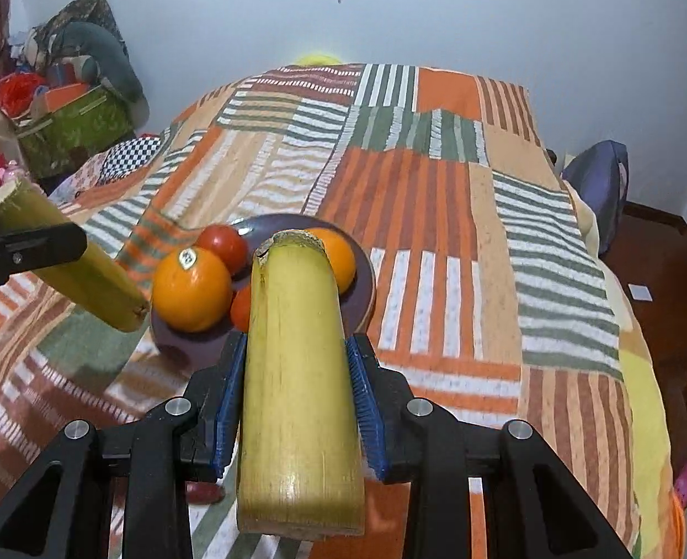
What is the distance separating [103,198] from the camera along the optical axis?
42.2 centimetres

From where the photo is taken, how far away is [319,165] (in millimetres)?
425

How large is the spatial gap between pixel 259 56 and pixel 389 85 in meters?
0.906

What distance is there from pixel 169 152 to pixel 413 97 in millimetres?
429

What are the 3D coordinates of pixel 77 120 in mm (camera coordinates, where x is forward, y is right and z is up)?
(1005, -1112, 677)

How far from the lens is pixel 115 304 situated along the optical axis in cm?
16.1

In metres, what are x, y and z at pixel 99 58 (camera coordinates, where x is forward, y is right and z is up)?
(0.975, -1.044, 0.979)

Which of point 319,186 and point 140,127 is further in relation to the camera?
point 140,127

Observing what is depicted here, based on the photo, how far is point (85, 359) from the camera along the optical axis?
0.235 metres

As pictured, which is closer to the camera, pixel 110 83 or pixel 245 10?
pixel 245 10

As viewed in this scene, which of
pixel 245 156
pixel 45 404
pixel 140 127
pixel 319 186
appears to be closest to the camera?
pixel 45 404

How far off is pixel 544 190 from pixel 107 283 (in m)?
0.498

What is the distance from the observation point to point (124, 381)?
22.4 cm

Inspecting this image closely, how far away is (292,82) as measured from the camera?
51.8cm

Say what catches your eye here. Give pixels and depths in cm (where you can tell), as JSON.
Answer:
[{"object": "bag", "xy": [595, 182]}, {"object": "dark purple plate", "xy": [360, 292], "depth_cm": 27.2}]

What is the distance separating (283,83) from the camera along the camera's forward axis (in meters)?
0.518

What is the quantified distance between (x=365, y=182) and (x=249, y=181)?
0.152 metres

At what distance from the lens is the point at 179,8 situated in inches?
37.55
